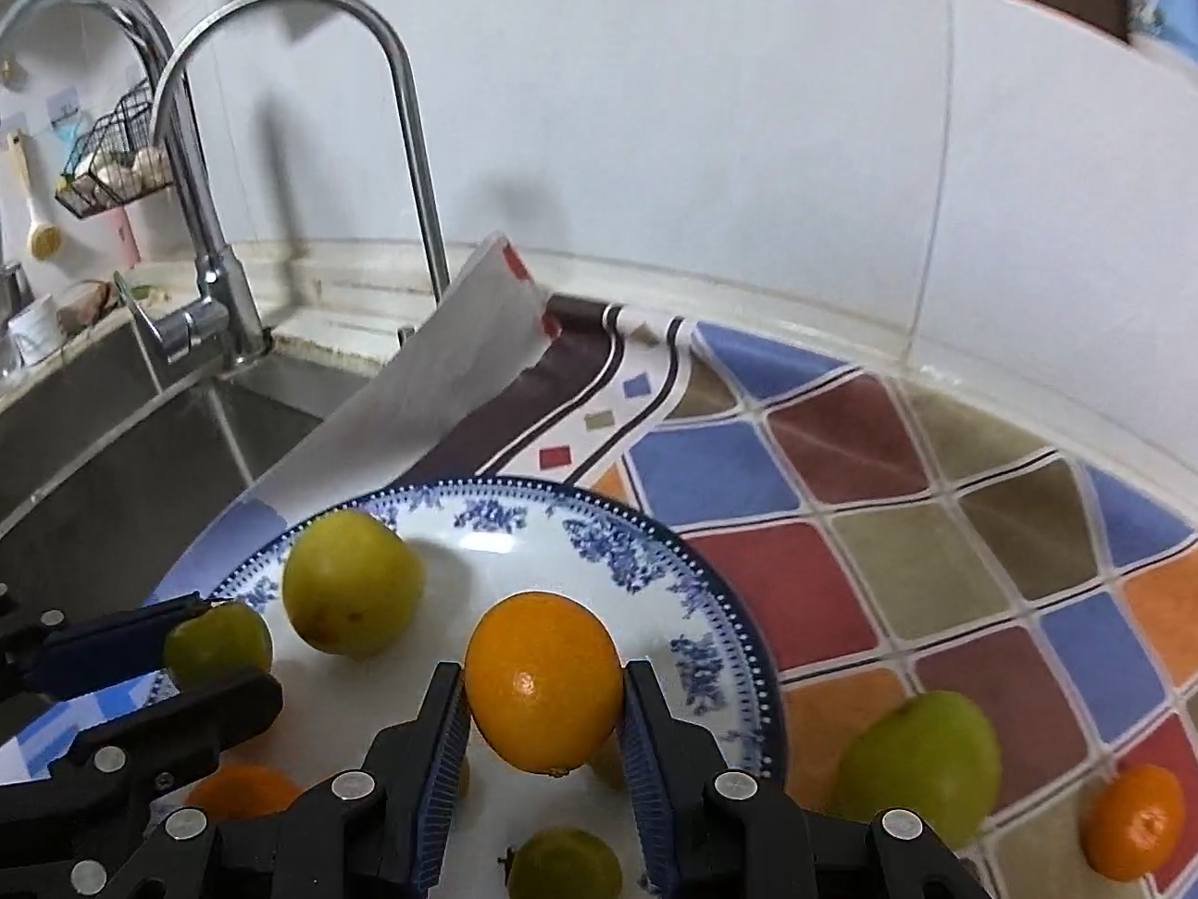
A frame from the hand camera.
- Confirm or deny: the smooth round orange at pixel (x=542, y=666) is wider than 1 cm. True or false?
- true
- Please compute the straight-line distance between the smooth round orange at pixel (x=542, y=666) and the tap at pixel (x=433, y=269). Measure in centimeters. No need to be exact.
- Around 22 cm.
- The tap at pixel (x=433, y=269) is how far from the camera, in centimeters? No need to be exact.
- It's about 26 cm away.
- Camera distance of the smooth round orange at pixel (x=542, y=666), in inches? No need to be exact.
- Somewhere near 4 in.
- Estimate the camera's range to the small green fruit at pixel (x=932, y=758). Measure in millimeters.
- About 108 mm.
